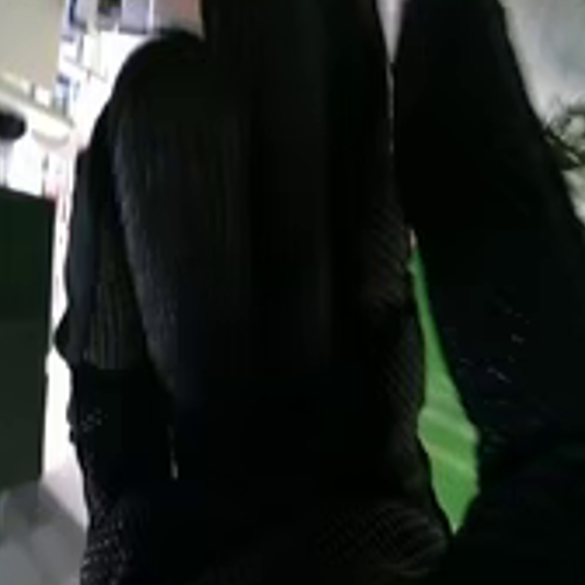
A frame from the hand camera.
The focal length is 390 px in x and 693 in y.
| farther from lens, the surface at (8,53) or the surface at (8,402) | The surface at (8,53). |
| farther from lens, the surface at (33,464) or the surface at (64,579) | The surface at (64,579). |
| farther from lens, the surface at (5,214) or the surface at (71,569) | The surface at (71,569). |
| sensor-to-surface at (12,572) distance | 9.1 feet. |
